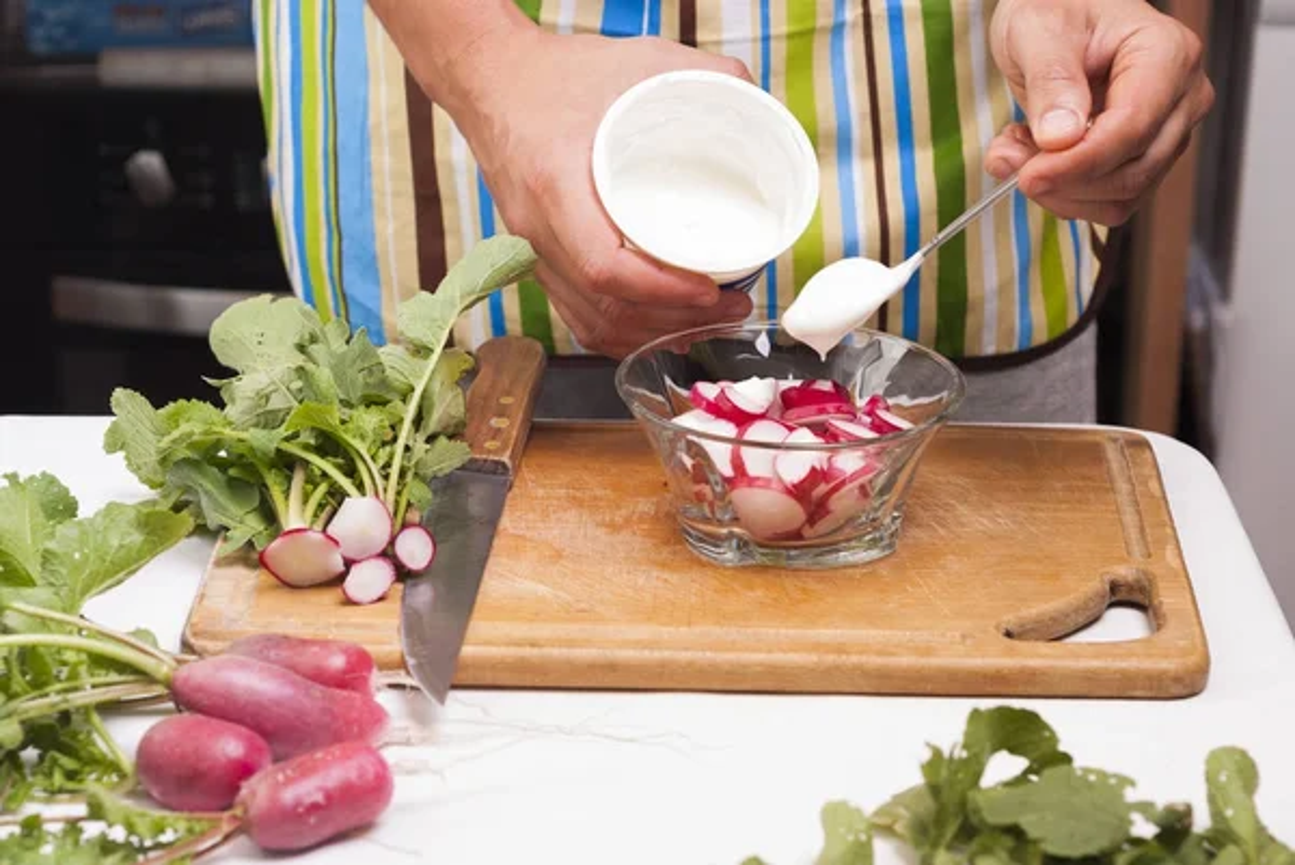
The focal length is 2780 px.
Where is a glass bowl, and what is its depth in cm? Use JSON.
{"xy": [801, 473], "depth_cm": 116.9}
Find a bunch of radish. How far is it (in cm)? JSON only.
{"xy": [786, 451], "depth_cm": 117.0}
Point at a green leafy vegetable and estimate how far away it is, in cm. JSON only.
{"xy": [316, 408], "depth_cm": 120.6}
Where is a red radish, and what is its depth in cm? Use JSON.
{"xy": [277, 704], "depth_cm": 104.0}
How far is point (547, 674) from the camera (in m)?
1.122
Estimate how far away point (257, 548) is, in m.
1.201
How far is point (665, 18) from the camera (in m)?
1.450
